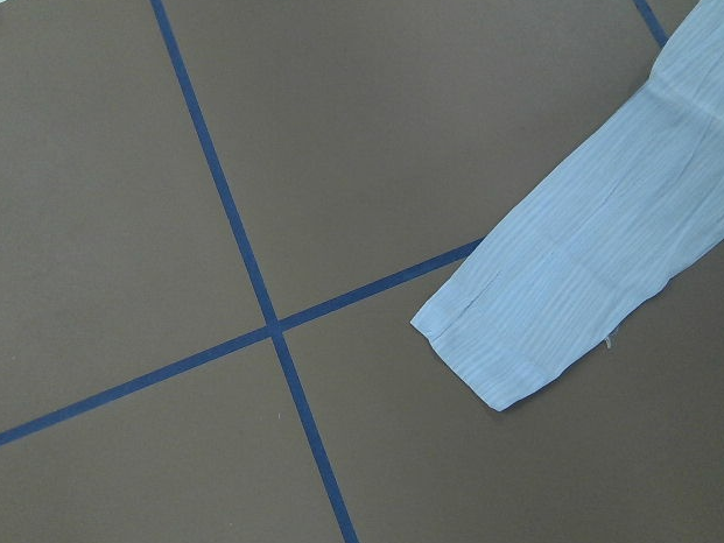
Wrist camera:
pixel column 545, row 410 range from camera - 0.422 meters
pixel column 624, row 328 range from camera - 0.428 meters
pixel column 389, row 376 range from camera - 0.437 meters
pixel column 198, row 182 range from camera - 0.481 meters
